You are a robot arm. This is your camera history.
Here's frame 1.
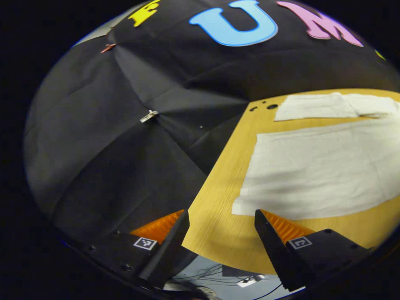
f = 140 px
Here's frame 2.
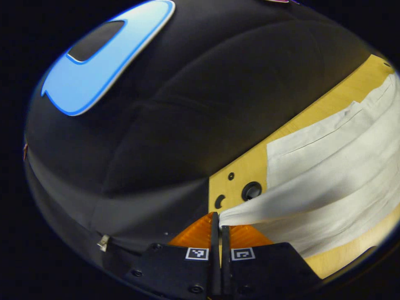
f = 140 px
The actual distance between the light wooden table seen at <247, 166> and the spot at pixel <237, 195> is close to 8.9 centimetres.
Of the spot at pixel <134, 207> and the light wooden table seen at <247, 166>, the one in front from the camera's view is the light wooden table seen at <247, 166>.
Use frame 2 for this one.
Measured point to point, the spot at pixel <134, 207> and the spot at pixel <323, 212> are 51.6 centimetres apart.
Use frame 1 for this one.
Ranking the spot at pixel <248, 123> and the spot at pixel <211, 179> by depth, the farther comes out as the spot at pixel <248, 123>.
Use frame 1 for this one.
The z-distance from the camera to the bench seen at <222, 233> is 20.4 centimetres.
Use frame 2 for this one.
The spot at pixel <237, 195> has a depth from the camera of 30.1 centimetres.
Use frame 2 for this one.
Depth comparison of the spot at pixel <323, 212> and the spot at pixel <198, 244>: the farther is the spot at pixel <323, 212>.
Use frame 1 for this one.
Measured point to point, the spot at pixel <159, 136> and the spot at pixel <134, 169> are 26.4 centimetres apart.
